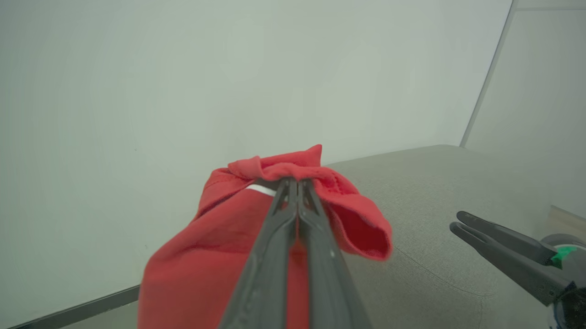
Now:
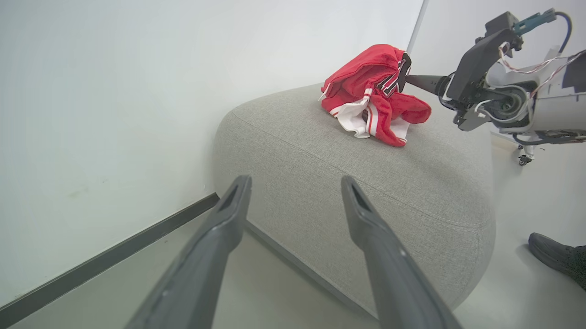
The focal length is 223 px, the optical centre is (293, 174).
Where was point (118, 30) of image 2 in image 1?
[245, 128]
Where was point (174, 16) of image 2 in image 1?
[276, 119]
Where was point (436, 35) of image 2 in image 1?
[493, 120]
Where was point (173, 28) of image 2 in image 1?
[274, 125]
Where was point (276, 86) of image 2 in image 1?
[337, 159]
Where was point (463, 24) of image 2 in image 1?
[521, 112]
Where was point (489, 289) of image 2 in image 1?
out of view
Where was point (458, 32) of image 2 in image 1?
[516, 118]
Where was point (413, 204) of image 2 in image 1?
[428, 267]
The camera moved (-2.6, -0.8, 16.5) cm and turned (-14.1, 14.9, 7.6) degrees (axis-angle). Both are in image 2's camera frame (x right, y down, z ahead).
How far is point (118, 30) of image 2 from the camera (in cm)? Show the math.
In image 1: (245, 128)
Lens distortion: too large to triangulate
Depth: about 32.0 cm
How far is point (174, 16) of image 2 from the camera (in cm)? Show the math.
In image 1: (276, 119)
Lens distortion: too large to triangulate
Depth: about 36.9 cm
